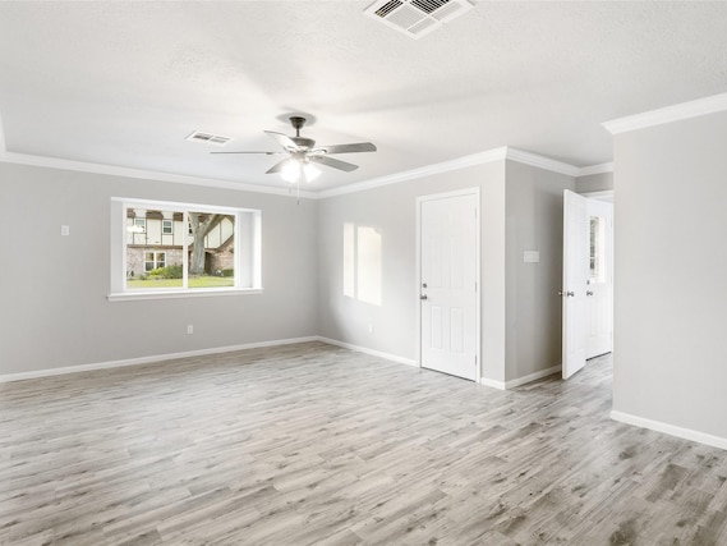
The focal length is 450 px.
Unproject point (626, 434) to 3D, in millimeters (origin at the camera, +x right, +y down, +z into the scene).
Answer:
(2020, 1235, 3401)

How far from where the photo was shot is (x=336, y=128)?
3.79m

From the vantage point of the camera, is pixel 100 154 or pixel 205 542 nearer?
pixel 205 542

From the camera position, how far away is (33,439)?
3.32m

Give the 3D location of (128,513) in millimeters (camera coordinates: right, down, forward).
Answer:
(-1236, 1263, 2351)

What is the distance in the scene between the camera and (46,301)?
5035 millimetres

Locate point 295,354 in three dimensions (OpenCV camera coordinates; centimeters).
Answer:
(-94, 114, 620)

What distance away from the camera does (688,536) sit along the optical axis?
2147 mm

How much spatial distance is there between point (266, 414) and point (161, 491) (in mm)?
1325

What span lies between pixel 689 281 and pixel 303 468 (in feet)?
10.1

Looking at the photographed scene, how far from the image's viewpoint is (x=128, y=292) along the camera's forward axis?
5.76 m

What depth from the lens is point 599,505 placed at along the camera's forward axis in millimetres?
2412

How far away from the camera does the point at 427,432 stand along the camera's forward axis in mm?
3446

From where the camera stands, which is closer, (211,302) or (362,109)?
(362,109)

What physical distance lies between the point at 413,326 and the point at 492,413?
75.6 inches

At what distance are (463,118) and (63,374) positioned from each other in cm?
511

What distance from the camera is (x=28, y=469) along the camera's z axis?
2840 millimetres

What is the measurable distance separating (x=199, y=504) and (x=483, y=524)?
1.51 metres

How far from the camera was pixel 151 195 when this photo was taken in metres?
5.74

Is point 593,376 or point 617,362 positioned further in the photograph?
point 593,376

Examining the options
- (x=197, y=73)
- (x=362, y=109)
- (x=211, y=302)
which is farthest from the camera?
(x=211, y=302)

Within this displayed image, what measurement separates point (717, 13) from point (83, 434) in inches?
186

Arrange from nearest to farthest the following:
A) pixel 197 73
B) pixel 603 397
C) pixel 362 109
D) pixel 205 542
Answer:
pixel 205 542, pixel 197 73, pixel 362 109, pixel 603 397
